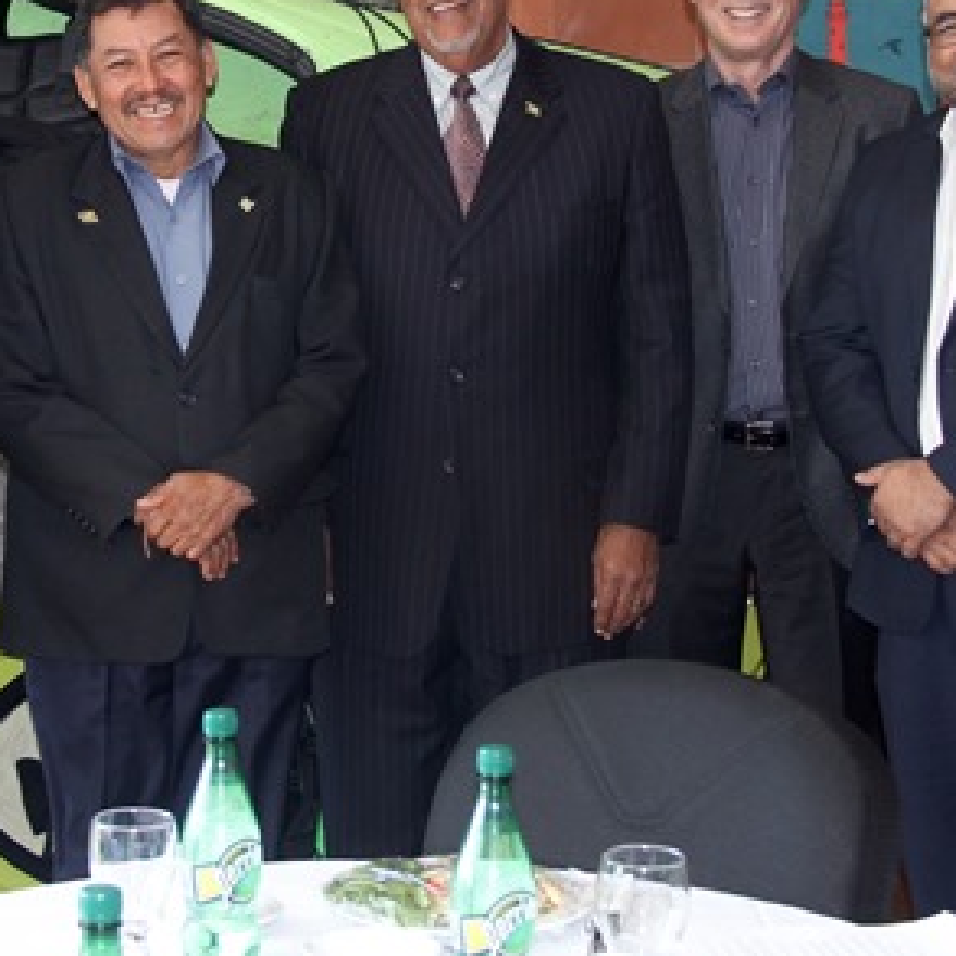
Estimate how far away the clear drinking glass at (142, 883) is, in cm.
178.2
